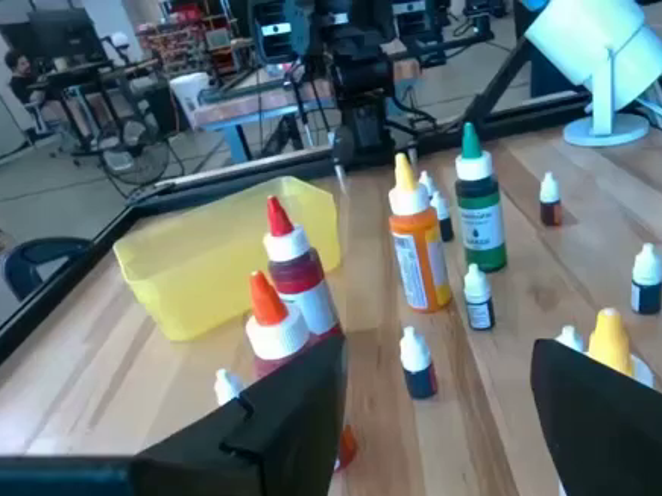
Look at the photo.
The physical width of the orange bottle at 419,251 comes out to 3.4 centimeters.
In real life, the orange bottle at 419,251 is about 12.1 centimeters long.
